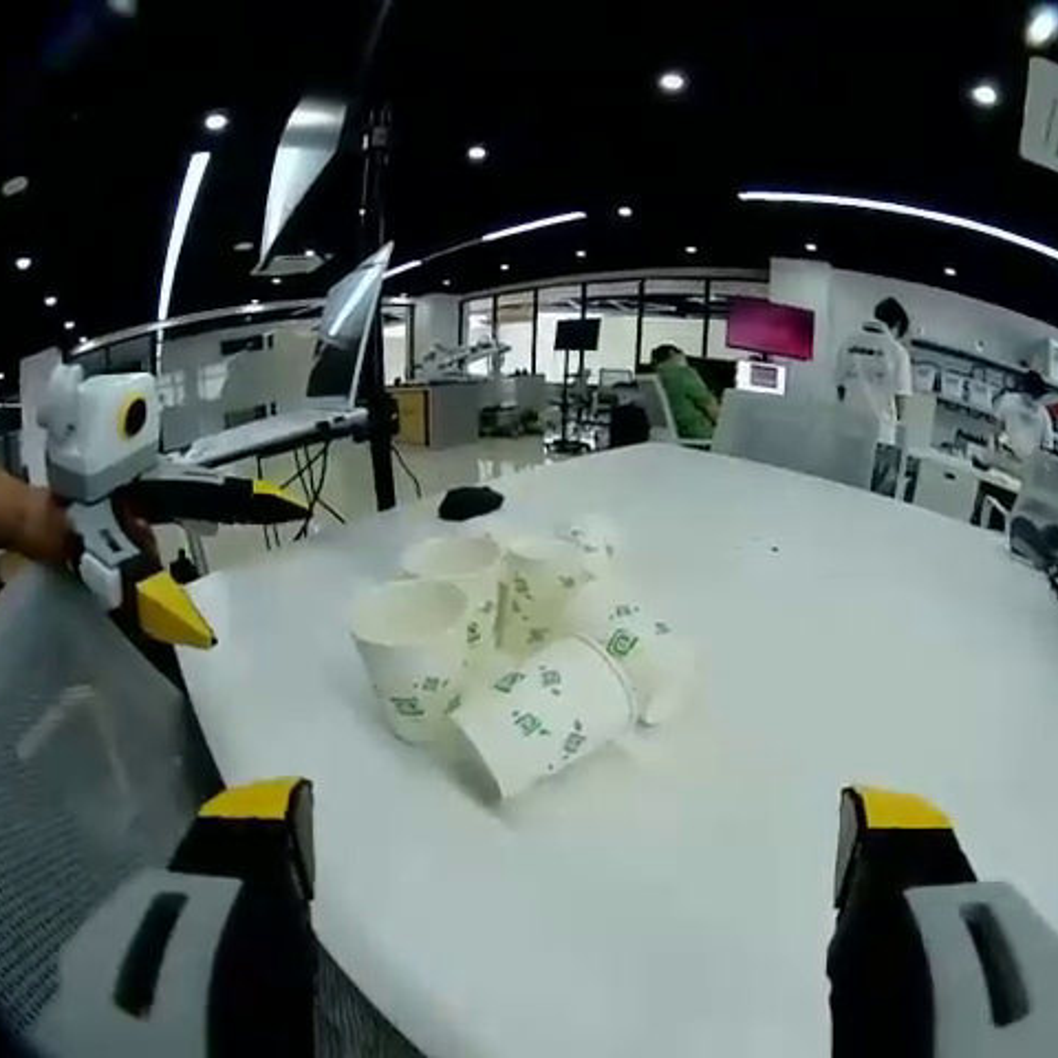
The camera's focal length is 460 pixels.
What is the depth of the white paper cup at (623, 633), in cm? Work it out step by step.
Actual size ≈ 10.2 cm
Endpoints: (584, 587), (684, 704)
Size in the image = √((684 − 584)² + (704 − 587)²) = 154 px
Distance = focal length × actual size / size in the image = 460 × 10.2 / 154 = 30.5 cm
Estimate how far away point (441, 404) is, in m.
4.48
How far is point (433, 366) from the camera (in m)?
4.71
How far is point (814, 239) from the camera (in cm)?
319.2
